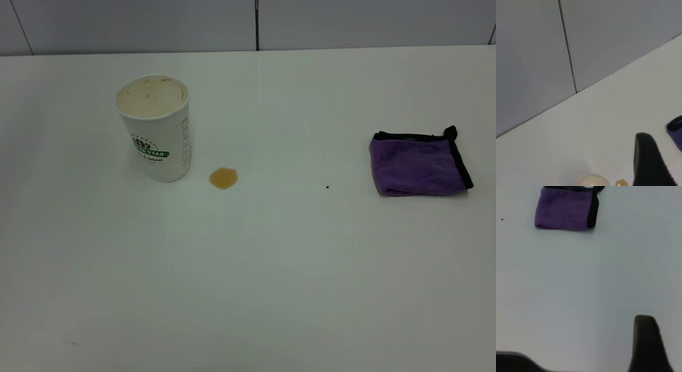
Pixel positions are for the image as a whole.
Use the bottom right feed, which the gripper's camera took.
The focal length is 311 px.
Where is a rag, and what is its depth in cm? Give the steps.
Location: (565, 207)
Edges: (537, 205), (598, 205)
Apparent span = 598 − 537 = 61 px
Actual span ≈ 11.5 cm
Distance = focal length × actual span ÷ apparent span = 311 × 11.5 ÷ 61 = 58.6 cm
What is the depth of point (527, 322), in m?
0.48
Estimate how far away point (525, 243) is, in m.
0.56
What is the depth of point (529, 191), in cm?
62.0
